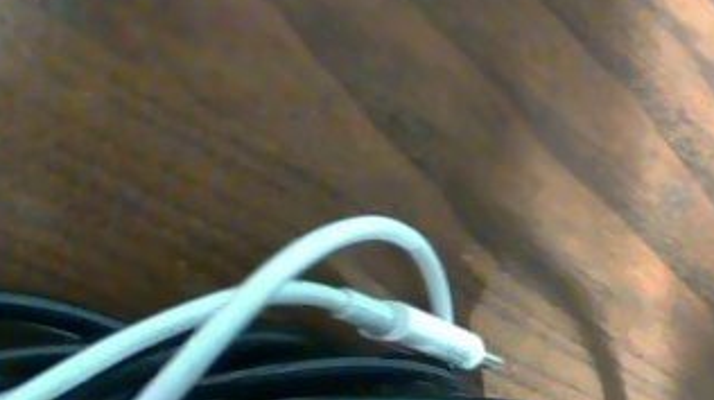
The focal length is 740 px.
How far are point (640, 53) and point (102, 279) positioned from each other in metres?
0.09

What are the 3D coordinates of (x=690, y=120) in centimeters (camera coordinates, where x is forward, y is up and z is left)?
(13.0, 1.4, -6.0)

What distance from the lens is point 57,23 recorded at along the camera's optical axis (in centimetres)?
9.0

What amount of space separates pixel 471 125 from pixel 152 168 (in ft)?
0.16

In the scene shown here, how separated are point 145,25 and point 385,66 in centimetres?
3.3

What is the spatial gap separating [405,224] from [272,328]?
0.03 m

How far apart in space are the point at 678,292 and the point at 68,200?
110mm

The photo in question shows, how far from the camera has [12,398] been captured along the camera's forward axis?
89 mm

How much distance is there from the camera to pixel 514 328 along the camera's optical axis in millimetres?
126

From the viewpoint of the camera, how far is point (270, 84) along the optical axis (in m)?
0.10

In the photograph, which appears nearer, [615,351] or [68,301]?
[68,301]

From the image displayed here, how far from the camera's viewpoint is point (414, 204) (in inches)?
4.45

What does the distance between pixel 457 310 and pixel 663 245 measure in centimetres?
4.4

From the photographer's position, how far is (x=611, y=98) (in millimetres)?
122

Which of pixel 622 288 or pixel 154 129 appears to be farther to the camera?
pixel 622 288

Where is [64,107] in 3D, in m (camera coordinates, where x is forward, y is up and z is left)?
(0.092, 0.011, 0.036)

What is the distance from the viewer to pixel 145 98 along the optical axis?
0.10m

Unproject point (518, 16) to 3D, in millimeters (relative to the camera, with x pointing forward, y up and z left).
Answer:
(112, 28, -25)

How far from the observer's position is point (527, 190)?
4.73 inches

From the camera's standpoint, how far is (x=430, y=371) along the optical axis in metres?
0.11
